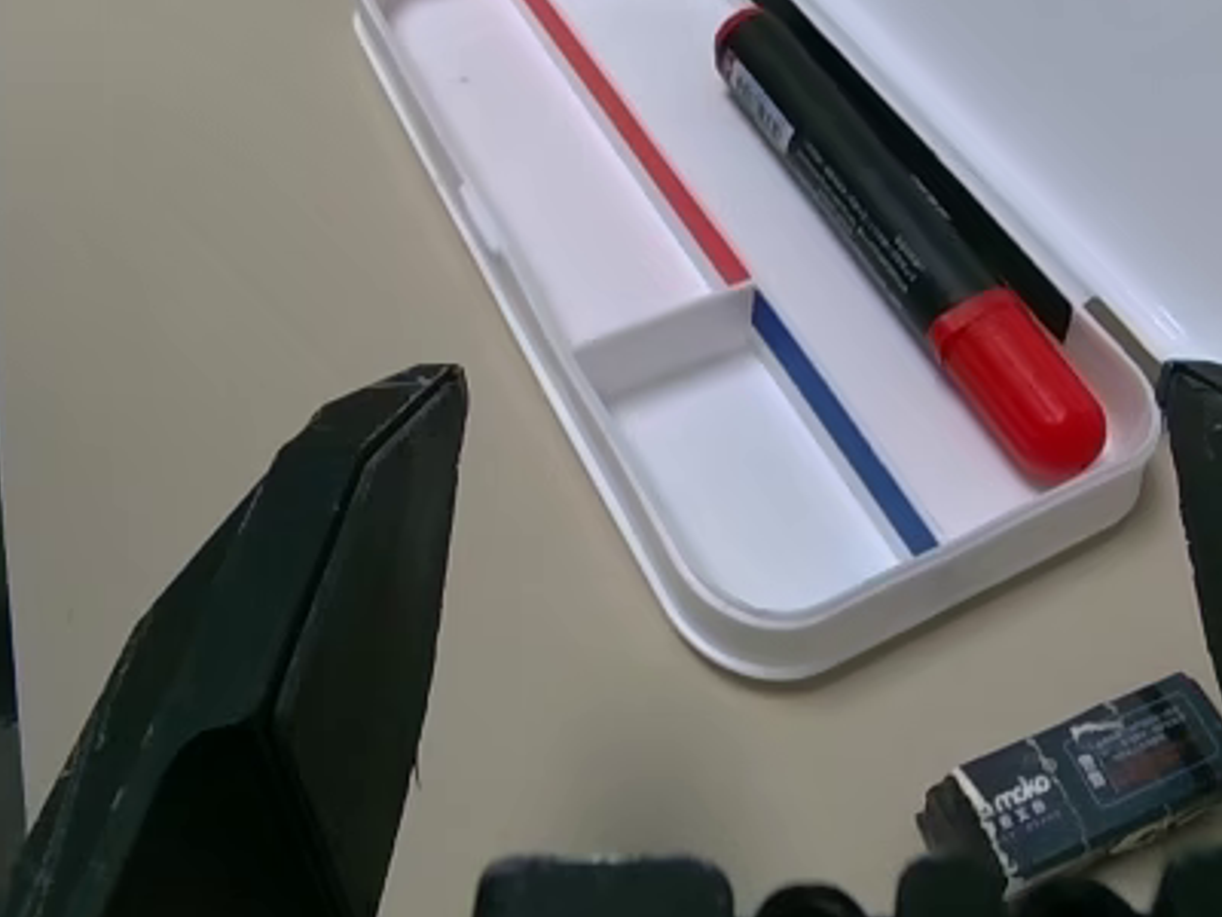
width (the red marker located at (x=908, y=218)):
17 mm
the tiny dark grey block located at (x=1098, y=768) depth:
158 mm
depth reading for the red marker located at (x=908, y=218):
221 mm
